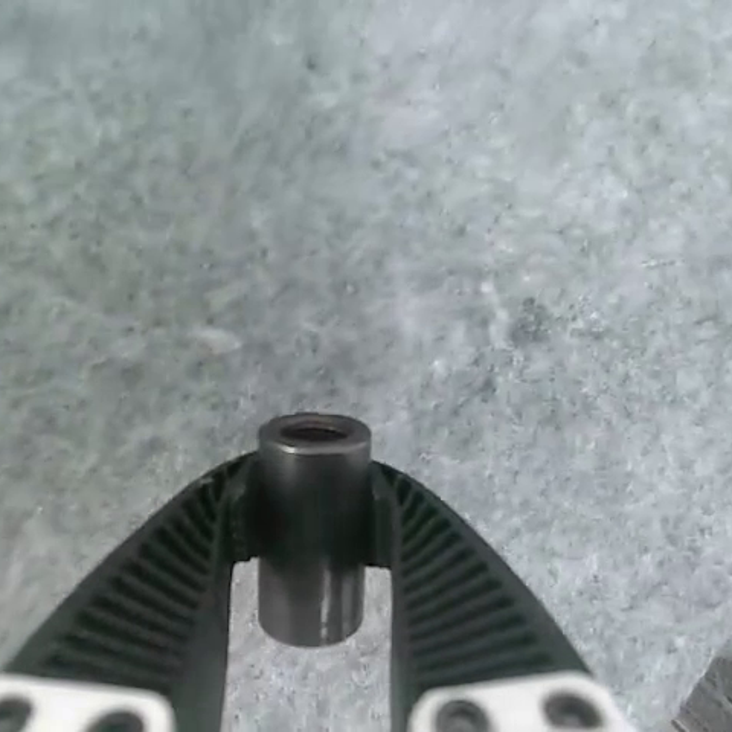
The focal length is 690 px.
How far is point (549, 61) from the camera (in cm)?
18.1
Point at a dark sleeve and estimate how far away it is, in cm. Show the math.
Location: (311, 580)
Edge pixels: (309, 412), (313, 647)
Apparent size = sqrt((313 - 309)^2 + (647 - 412)^2) = 235 px
Physical size: about 4.1 cm
Depth = focal length * physical size / apparent size = 690 * 4.1 / 235 = 12.0 cm
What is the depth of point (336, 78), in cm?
16.3
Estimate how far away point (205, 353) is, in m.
0.153
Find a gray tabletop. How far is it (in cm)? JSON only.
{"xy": [84, 183], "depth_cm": 14.7}
